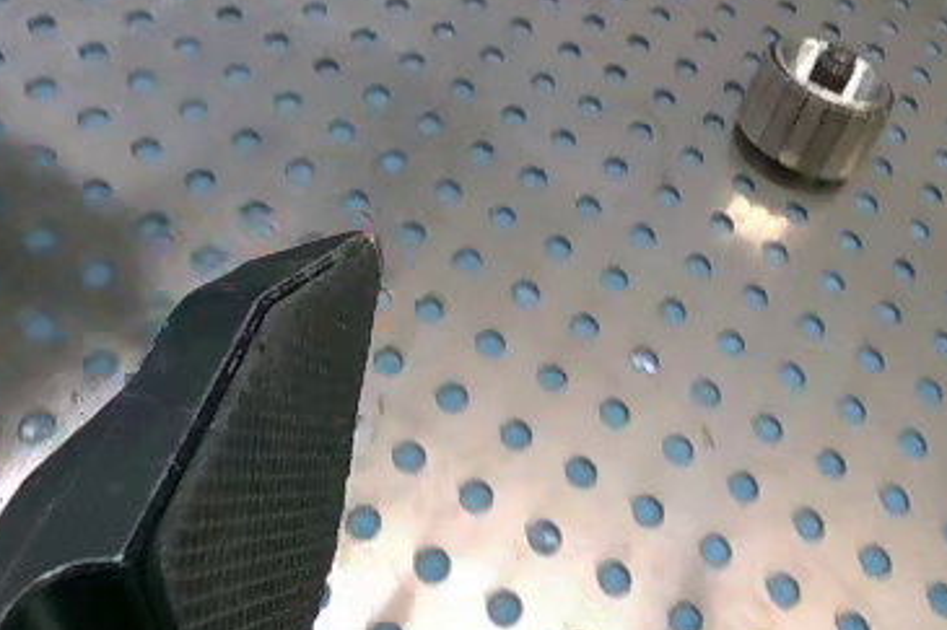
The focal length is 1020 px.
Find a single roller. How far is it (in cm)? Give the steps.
Position in the image: (810, 107)
Edge pixels: (756, 74), (875, 143)
Span in pixels = sqrt((875 - 756)^2 + (143 - 74)^2) = 138 px
Physical span ≈ 3.4 cm
Distance = focal length * physical span / span in pixels = 1020 * 3.4 / 138 = 25.1 cm
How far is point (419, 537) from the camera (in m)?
0.186
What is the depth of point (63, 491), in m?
0.061
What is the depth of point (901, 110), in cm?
29.2
